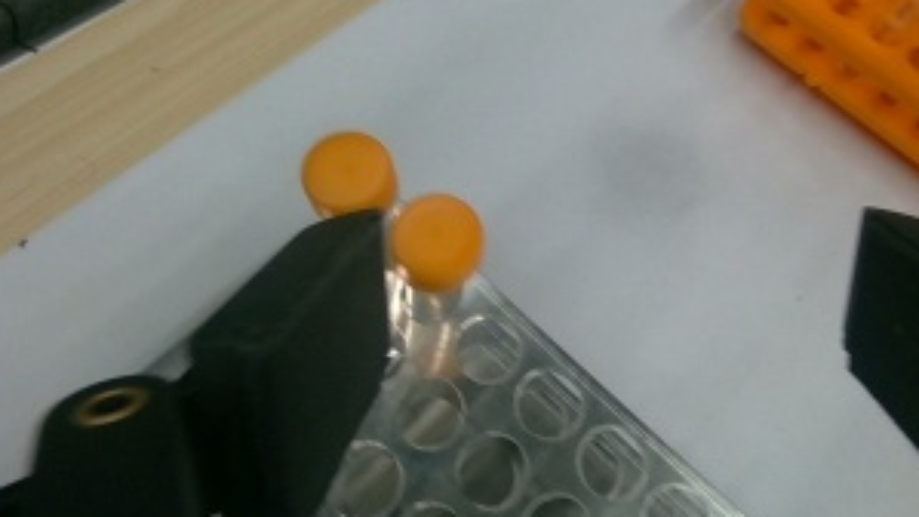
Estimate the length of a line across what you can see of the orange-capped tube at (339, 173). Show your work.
Physical size ≈ 2.1 cm
Edge pixels: (302, 178), (393, 168)
Size in the image = √((393 − 302)² + (178 − 168)²) = 92 px
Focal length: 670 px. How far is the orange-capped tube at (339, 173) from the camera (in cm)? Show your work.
Depth = focal length × physical size / size in the image = 670 × 2.1 / 92 = 15.3 cm
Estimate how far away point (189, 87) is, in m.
0.320
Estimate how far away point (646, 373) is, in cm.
27.0
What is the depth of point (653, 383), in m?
0.269
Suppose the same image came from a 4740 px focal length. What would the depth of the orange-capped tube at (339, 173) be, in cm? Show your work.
Depth = focal length × physical size / size in the image = 4740 × 2.1 / 92 = 108.2 cm
